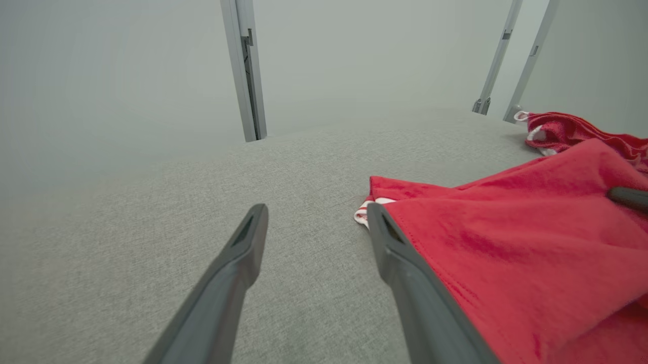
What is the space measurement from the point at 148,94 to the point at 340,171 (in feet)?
1.557

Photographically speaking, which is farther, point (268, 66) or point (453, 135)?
point (268, 66)

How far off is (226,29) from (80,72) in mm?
284

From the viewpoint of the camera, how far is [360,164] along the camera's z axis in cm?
30.0

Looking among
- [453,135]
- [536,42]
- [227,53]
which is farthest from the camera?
[536,42]

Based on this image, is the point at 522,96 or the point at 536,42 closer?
the point at 536,42

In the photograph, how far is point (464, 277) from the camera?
161mm

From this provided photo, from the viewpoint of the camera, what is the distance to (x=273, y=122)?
0.683m

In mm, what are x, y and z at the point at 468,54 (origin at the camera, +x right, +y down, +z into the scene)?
(503, -482, 845)

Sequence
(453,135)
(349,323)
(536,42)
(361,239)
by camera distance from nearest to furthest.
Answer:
1. (349,323)
2. (361,239)
3. (453,135)
4. (536,42)

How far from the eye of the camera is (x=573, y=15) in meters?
0.699

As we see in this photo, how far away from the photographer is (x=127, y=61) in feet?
1.502

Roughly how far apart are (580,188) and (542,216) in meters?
0.054

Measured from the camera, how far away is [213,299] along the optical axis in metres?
0.064

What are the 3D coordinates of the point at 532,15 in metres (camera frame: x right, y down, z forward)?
(0.700, -0.596, 0.783)

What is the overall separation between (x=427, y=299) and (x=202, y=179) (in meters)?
0.274

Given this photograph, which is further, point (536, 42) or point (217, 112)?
point (536, 42)

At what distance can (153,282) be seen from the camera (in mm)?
169

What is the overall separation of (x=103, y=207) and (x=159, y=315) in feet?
0.538

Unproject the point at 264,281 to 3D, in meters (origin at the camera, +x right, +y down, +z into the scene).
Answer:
(-0.041, 0.061, 0.169)

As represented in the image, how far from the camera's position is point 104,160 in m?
0.518

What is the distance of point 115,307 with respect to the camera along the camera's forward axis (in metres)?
0.155

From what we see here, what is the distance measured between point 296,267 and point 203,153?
0.260 m
